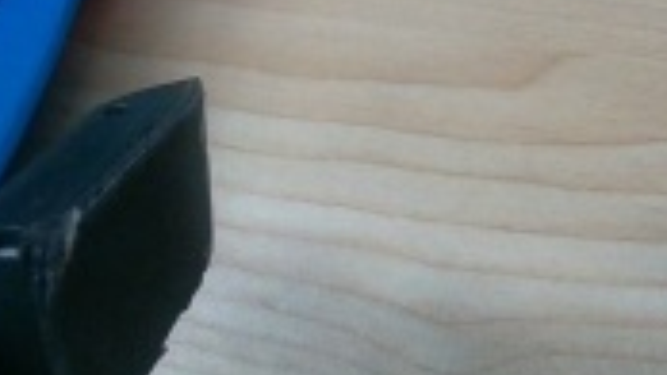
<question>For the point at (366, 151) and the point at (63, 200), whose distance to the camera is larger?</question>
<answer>It's the point at (366, 151).</answer>
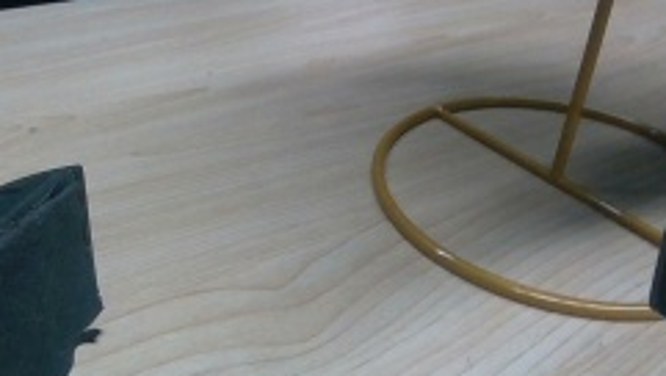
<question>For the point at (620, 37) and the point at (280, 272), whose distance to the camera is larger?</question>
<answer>It's the point at (620, 37).</answer>
